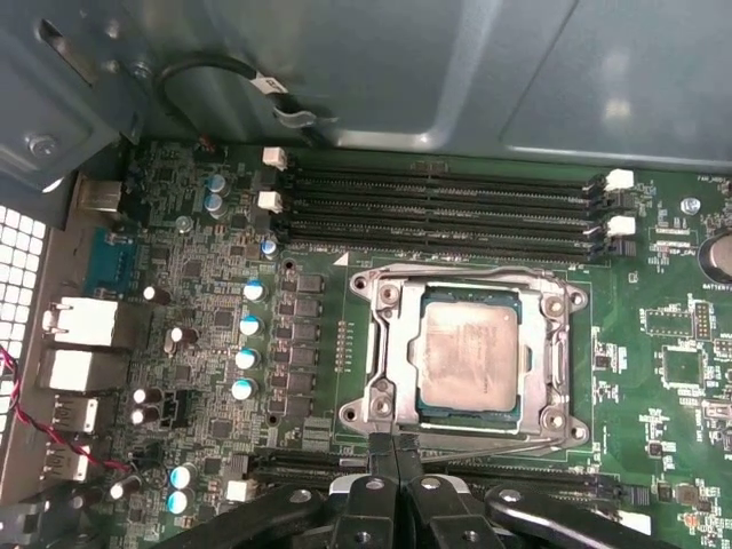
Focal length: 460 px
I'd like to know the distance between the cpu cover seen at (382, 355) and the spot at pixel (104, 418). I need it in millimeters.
Just about 115 millimeters.
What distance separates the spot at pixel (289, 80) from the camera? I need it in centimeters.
Roughly 17 centimeters.
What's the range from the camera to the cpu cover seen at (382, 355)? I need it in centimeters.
About 19 centimeters from the camera.
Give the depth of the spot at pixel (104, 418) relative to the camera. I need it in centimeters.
I'd estimate 18 centimeters.
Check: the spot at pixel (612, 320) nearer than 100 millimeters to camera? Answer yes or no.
no
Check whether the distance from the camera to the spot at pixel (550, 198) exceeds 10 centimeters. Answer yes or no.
yes
